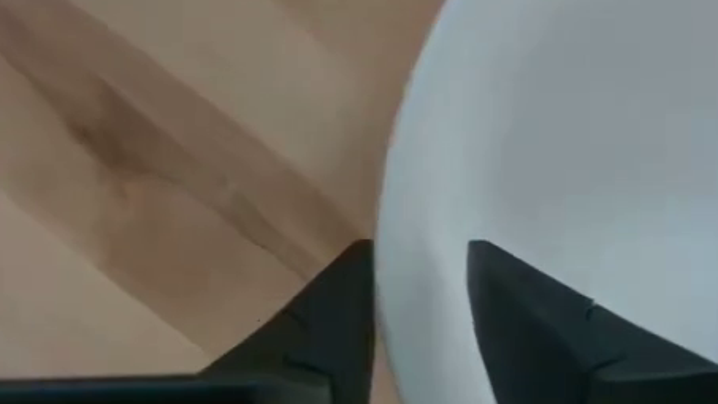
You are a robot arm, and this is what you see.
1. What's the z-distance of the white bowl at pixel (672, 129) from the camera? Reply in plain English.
The white bowl at pixel (672, 129) lies at roughly 12.1 cm from the camera.
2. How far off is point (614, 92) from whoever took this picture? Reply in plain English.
The depth at point (614, 92) is 11.9 cm.
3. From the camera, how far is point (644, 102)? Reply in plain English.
The distance from the camera to point (644, 102) is 12.0 cm.
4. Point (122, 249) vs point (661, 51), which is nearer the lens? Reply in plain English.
Of the two, point (122, 249) and point (661, 51), the one nearest the camera is point (661, 51).
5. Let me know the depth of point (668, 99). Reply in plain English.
By my estimate, point (668, 99) is 11.9 cm from the camera.
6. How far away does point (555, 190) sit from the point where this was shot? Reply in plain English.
Along the camera's viewing axis, point (555, 190) is 12.6 cm out.
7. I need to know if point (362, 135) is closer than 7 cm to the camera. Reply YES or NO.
NO
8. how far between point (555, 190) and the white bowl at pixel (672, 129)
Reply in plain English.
The real-world distance between point (555, 190) and the white bowl at pixel (672, 129) is approximately 3.2 cm.
